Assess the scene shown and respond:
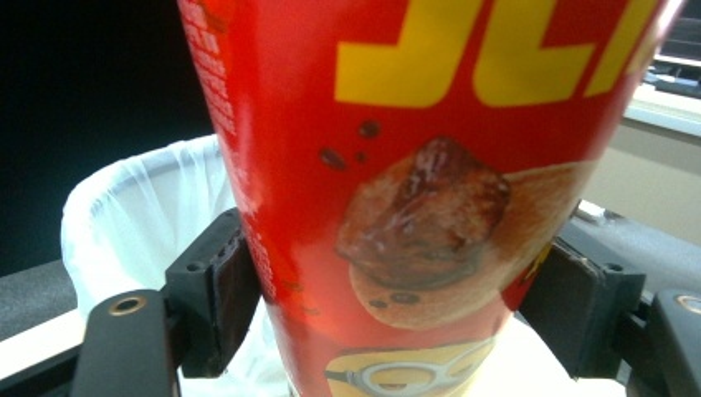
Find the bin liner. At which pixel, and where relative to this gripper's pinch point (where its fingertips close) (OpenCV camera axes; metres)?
(141, 205), offset (-0.173, 0.000, 0.169)

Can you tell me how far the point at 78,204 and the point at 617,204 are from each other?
163.4cm

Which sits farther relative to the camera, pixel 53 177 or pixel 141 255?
pixel 53 177

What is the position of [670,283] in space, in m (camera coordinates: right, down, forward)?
(1.372, 0.366, 1.528)

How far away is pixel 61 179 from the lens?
950mm

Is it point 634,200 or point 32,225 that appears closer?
point 32,225

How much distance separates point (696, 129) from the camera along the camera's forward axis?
3.651 feet

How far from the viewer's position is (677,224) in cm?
125.2

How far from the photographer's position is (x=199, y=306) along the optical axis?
0.07 m

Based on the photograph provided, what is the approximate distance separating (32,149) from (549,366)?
115.5 cm

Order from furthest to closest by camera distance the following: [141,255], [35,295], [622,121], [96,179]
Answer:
1. [622,121]
2. [35,295]
3. [141,255]
4. [96,179]

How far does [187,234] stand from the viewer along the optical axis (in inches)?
12.54

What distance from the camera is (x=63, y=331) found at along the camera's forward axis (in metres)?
0.41

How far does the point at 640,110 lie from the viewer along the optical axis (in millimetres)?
1198

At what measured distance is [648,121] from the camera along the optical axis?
3.903ft

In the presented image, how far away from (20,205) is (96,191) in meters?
1.00

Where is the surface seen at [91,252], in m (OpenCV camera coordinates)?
(-0.159, 0.033, 0.220)

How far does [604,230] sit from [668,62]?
0.81 metres
